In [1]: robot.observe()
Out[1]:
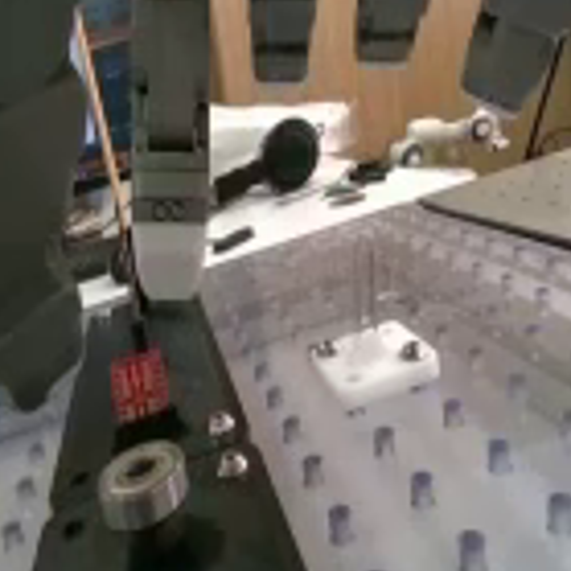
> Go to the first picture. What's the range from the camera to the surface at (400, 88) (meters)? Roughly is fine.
about 2.72 m
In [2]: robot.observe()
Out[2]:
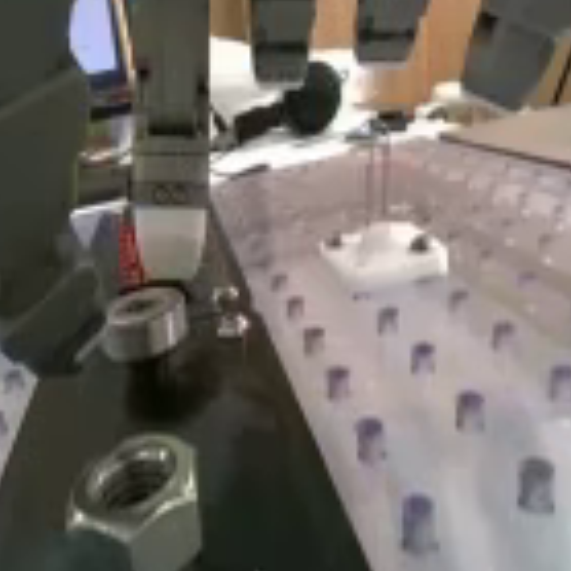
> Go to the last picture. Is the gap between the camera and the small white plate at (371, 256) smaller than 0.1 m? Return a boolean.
false
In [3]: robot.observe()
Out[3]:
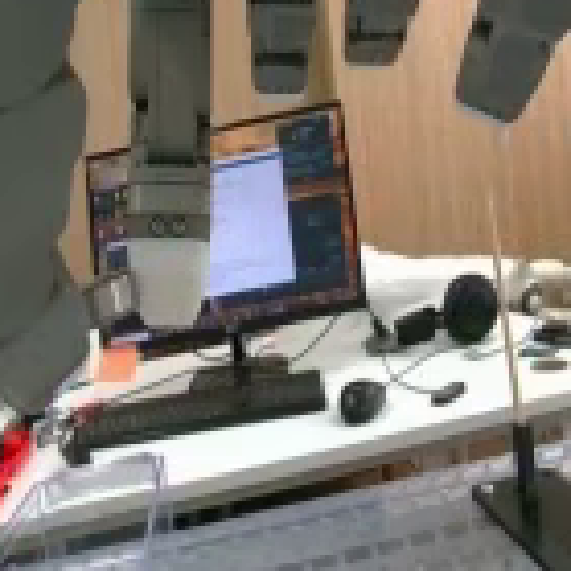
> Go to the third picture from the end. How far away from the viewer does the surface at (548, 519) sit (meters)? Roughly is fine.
about 0.14 m
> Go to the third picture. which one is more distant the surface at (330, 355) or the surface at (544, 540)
the surface at (330, 355)
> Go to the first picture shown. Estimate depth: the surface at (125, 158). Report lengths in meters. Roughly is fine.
about 0.98 m
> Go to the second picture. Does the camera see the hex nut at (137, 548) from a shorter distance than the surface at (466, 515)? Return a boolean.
true
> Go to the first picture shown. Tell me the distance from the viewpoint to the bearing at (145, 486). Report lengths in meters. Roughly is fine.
about 0.14 m
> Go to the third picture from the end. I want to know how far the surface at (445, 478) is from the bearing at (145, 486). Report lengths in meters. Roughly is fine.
about 0.08 m
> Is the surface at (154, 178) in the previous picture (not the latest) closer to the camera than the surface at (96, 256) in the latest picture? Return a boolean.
true
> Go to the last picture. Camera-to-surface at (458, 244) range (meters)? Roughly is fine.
about 2.71 m
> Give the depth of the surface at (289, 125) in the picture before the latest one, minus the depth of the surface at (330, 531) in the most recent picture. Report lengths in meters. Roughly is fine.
0.57 m
